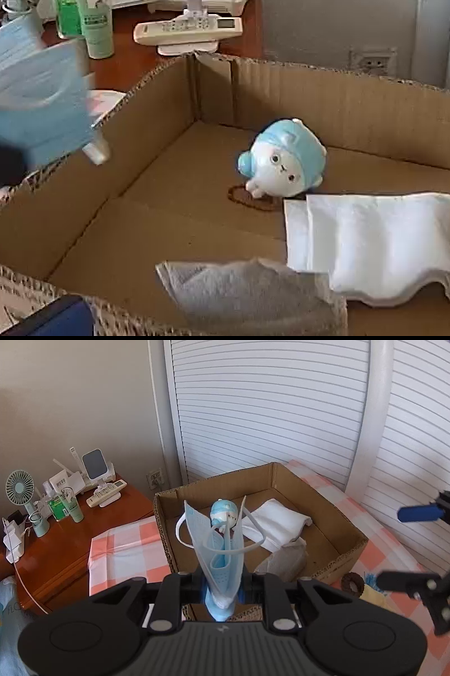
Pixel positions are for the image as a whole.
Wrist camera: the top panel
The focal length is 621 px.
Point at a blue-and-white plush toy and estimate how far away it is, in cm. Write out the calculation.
Location: (282, 161)
Endpoints: (243, 179), (321, 142)
Size in the image = sqrt((321 - 243)^2 + (179 - 142)^2) = 86 px
Actual size: about 5.4 cm
Depth = focal length * actual size / size in the image = 621 * 5.4 / 86 = 39.0 cm
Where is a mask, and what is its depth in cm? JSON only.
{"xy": [9, 90], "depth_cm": 20.6}
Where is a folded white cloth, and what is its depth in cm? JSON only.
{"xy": [382, 249], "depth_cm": 34.1}
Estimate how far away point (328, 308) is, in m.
0.27
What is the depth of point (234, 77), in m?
0.45
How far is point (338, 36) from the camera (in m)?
1.04
